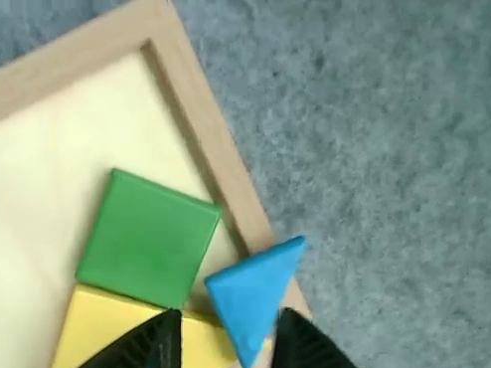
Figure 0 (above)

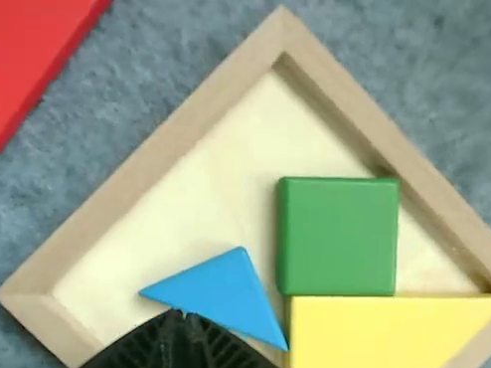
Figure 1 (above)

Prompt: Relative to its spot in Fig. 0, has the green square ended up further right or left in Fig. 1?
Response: right

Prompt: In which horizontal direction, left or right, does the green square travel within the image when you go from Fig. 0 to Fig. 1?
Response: right

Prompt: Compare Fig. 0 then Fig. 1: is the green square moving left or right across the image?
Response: right

